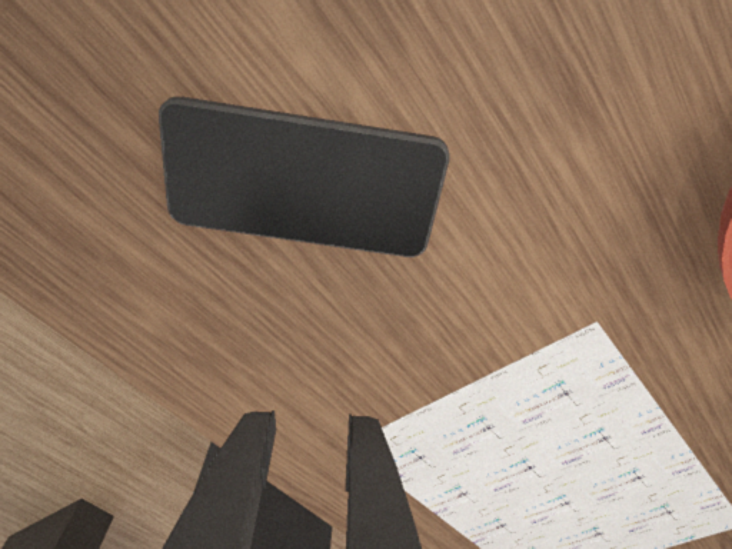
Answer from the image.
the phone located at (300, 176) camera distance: 10 inches
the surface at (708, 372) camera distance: 13 inches
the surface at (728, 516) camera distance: 17 inches
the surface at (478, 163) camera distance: 10 inches
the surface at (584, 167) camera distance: 10 inches
